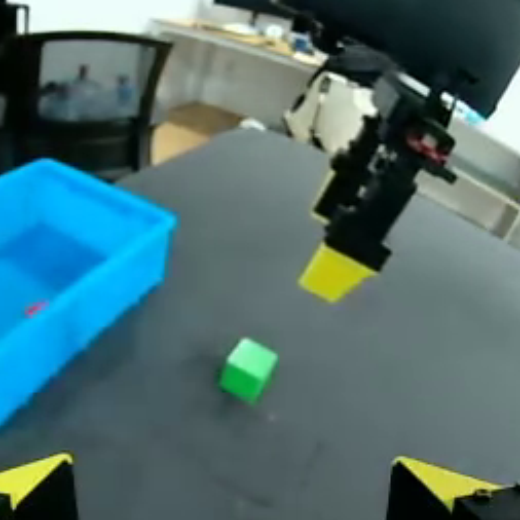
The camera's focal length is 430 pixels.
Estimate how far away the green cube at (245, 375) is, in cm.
33.2
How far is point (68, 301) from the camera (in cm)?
26.6
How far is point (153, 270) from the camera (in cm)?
37.6
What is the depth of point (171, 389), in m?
0.318
